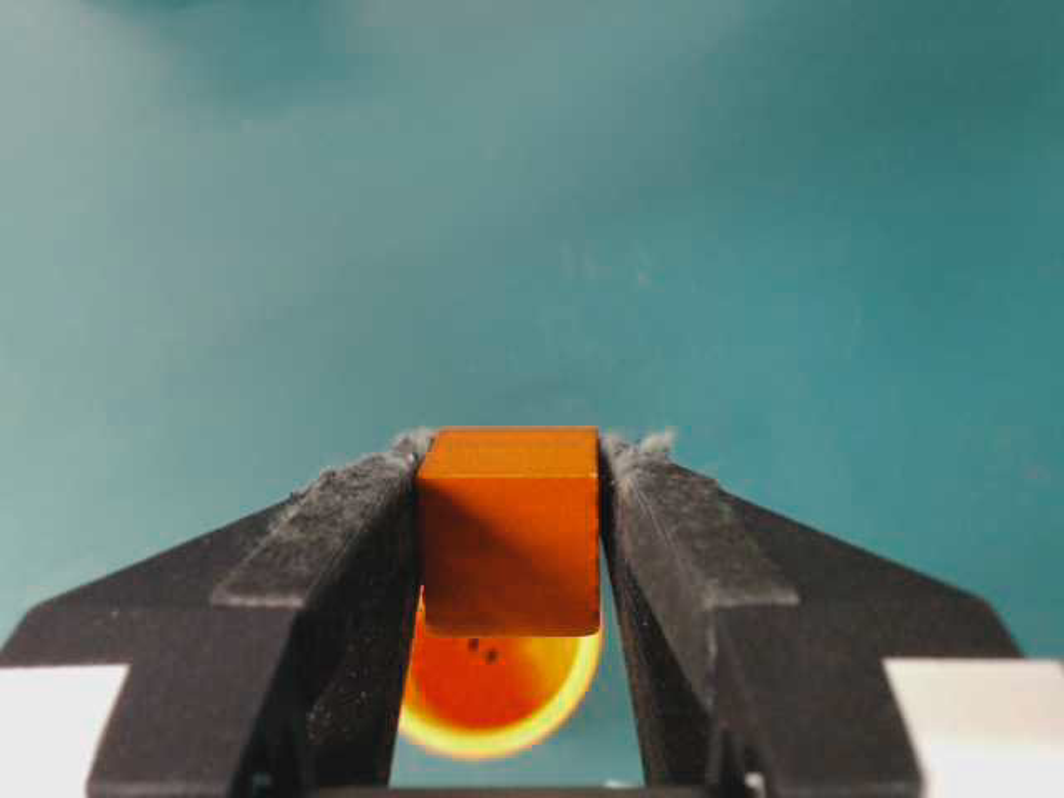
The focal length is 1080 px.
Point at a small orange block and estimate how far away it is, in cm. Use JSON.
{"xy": [507, 494], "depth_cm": 14.5}
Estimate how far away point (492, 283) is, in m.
0.345
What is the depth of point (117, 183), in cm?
35.4
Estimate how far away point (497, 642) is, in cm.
30.1
